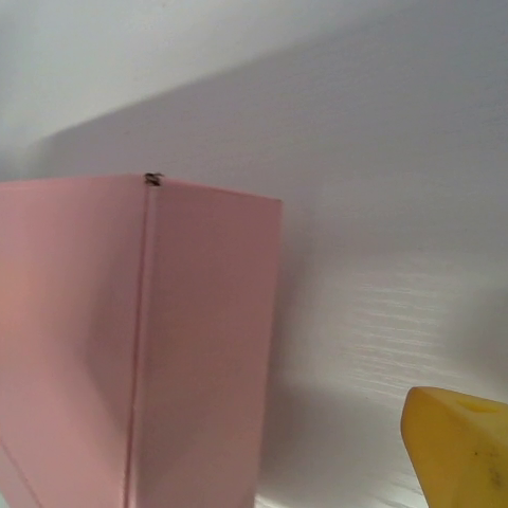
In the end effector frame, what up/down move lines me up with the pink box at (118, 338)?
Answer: up: 0.016 meters
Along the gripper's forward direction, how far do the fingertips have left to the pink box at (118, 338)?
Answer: 0.006 meters
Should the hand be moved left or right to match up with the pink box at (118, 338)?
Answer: left
